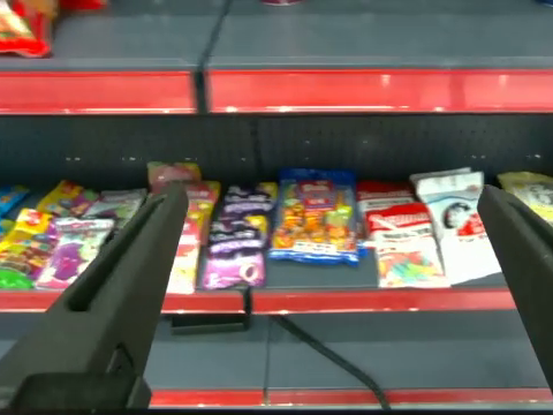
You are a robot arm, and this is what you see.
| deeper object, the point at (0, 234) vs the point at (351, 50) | the point at (0, 234) |
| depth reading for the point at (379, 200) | 76.8 centimeters |
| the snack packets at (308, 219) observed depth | 72.5 centimeters |
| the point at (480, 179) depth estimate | 74.4 centimeters |
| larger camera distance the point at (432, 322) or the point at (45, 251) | the point at (432, 322) |
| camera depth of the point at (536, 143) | 76.0 centimeters |
